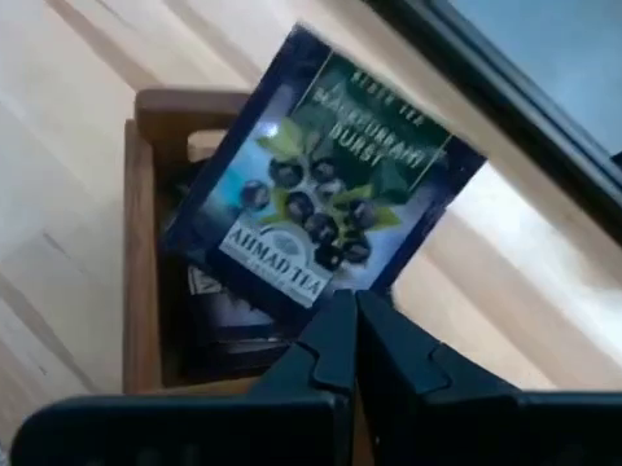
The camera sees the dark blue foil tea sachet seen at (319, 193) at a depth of 0.120 m.
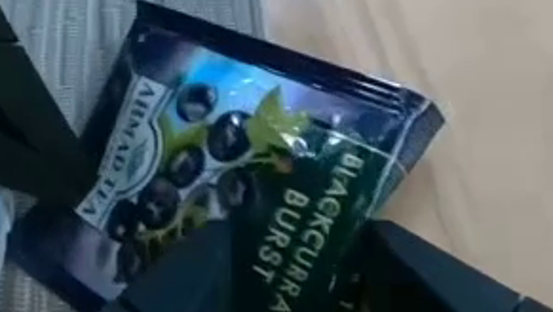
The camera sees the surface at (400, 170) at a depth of 0.109 m.
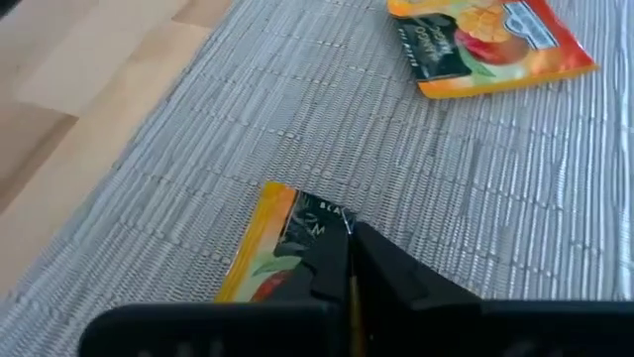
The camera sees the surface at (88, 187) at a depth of 0.145 m.
